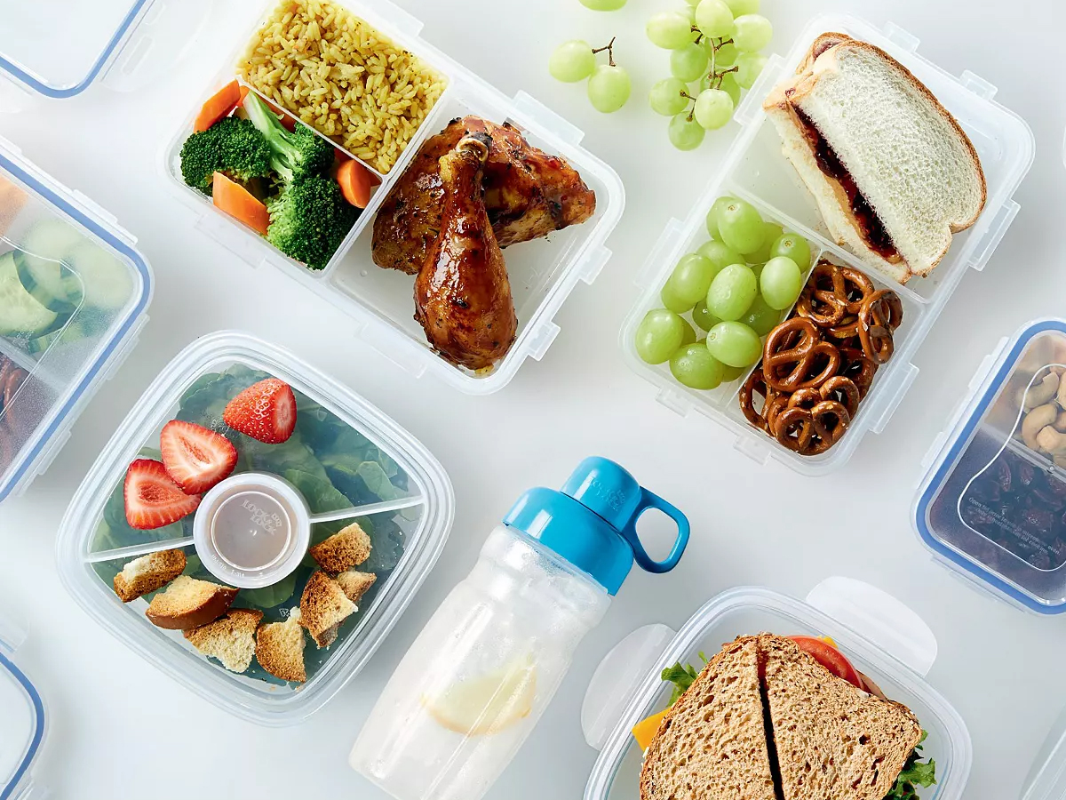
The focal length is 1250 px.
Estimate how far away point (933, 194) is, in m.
0.614
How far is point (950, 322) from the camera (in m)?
0.657
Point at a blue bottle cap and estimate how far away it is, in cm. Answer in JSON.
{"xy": [597, 523], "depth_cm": 57.3}
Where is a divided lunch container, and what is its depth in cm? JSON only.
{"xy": [800, 217], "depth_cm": 65.0}
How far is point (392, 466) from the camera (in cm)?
64.0
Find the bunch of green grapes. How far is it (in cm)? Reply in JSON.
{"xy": [725, 298], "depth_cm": 61.0}
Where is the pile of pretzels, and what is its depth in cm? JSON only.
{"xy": [823, 359], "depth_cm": 61.1}
